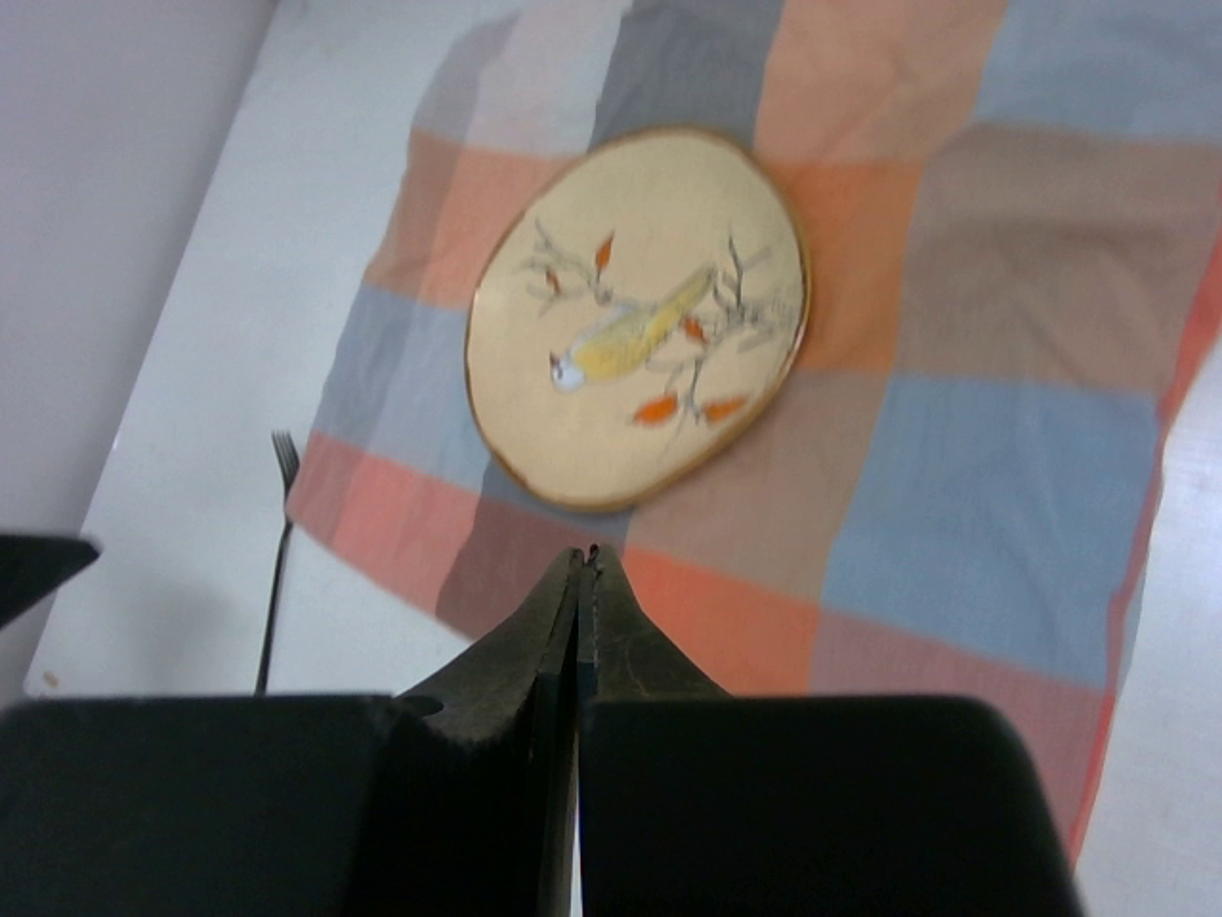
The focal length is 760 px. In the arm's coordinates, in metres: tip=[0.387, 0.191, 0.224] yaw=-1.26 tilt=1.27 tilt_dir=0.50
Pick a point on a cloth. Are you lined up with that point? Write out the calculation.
Cloth: at (999, 170)
Going straight down, the gripper lands at: (845, 642)
Offset right in the image ≈ 0.087 m
Offset up in the image ≈ 0.173 m
Image right, in the arm's axes = (cos(yaw), sin(yaw)) = (cos(-1.26), sin(-1.26)) = (0.306, -0.952)
Image up, in the arm's axes = (-sin(yaw), cos(yaw)) = (0.952, 0.306)
Move = offset right * image right + offset up * image up = 0.087 * (0.306, -0.952) + 0.173 * (0.952, 0.306) = (0.191, -0.030) m
New position = tip + move = (0.387, 0.191) + (0.191, -0.030) = (0.578, 0.161) m
Distance to move = sqrt(0.191^2 + (-0.030)^2) = 0.193 m
Lined up (within 0.02 m)? 0.193 >= 0.02, so no
